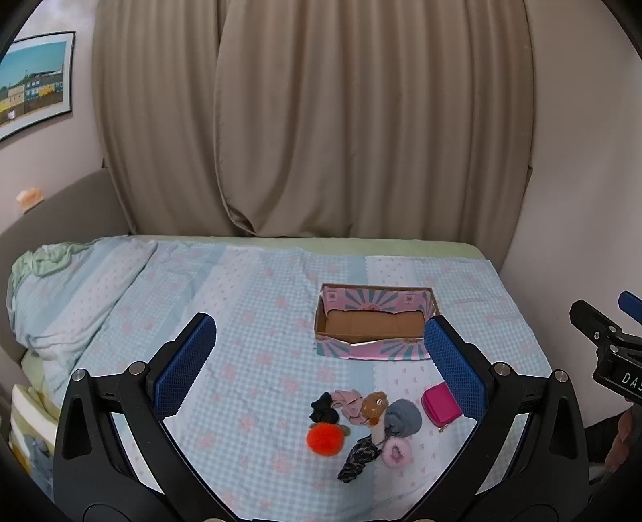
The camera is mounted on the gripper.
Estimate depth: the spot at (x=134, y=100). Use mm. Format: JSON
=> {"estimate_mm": 769}
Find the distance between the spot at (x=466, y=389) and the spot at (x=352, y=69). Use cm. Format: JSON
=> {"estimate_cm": 99.7}
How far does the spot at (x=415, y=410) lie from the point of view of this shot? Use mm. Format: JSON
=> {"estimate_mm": 392}
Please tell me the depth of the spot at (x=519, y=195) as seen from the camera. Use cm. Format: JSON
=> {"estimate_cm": 81.3}
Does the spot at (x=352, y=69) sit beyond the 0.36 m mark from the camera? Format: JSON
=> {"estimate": true}
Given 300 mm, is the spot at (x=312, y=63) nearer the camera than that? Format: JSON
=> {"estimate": false}
